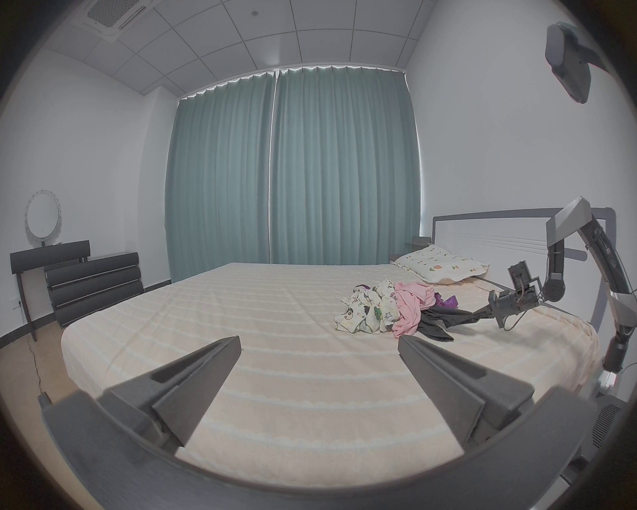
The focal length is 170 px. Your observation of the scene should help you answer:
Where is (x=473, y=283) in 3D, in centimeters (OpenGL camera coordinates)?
(95.1, -17.1, -82.5)

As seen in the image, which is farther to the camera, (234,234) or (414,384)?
(234,234)

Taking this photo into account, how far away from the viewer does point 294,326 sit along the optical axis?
1.745ft

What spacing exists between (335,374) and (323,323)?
223 mm

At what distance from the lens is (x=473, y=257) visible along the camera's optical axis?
3.022ft

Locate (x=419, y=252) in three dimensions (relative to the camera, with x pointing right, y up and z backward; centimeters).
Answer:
(89.1, 2.6, -137.7)

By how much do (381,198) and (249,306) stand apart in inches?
66.51

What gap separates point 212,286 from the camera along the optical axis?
0.881m

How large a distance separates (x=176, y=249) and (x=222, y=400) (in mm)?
2594

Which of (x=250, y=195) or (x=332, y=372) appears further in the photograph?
(x=250, y=195)

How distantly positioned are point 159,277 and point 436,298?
119.65 inches

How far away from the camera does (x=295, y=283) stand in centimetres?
100.0

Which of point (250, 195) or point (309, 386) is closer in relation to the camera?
point (309, 386)

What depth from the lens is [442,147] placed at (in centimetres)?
118.6

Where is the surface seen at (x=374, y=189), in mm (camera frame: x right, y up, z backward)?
(612, 715, -1745)

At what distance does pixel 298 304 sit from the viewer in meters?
0.699

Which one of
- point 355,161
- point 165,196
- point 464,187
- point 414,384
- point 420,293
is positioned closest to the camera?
point 414,384

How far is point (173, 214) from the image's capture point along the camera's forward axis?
1938 millimetres

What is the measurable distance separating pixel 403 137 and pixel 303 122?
1.158 metres

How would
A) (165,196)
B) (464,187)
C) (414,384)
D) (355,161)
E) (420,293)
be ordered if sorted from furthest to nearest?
1. (165,196)
2. (355,161)
3. (464,187)
4. (420,293)
5. (414,384)

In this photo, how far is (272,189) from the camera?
5.908 ft

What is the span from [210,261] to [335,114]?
2354mm

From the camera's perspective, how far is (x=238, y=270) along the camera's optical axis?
4.230 ft
